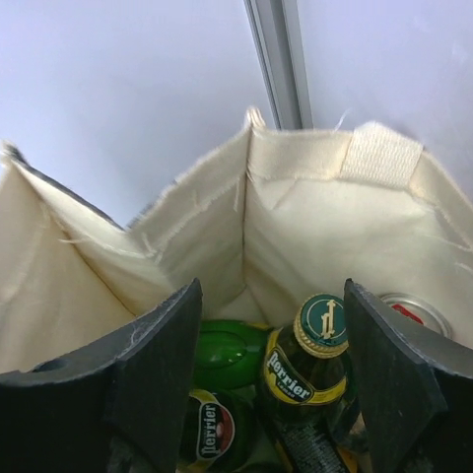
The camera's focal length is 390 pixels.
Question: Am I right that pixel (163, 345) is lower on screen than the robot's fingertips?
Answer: yes

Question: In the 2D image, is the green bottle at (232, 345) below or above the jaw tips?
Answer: below

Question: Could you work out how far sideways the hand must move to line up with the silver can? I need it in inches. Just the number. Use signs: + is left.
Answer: -3.7

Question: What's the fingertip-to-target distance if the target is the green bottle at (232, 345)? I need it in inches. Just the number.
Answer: 9.5

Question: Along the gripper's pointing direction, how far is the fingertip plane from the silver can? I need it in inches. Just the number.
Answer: 2.2

